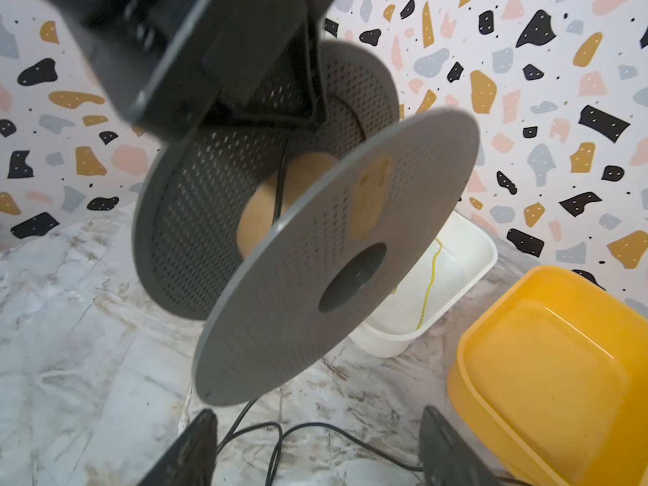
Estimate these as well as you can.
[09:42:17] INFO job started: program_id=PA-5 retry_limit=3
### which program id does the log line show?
the log line shows program id PA-5.

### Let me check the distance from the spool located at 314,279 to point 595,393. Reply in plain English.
~41.7cm

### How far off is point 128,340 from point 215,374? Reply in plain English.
Somewhere around 29.2cm.

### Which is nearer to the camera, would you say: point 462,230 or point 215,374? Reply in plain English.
Point 215,374, I think.

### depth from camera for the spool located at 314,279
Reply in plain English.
13.6cm from the camera.

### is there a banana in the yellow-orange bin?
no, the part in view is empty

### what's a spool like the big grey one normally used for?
winding up cable or filament

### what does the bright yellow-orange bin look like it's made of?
it looks like it's made of plastic.

